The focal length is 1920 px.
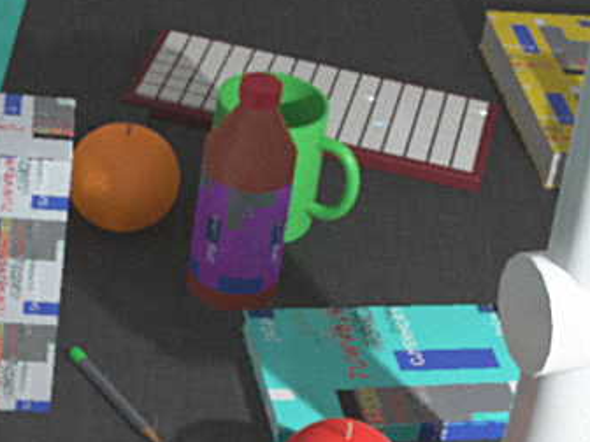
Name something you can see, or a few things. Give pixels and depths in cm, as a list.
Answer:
- book [383, 369]: 132.1 cm
- pencil [113, 395]: 127.4 cm

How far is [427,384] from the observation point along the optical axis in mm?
1313

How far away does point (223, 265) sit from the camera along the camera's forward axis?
1357 millimetres

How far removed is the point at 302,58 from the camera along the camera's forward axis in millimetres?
1695

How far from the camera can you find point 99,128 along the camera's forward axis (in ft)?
4.67

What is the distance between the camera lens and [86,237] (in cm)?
142.8

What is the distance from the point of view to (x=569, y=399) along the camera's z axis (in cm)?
110.1

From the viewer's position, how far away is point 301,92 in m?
1.46

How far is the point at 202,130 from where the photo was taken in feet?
5.16
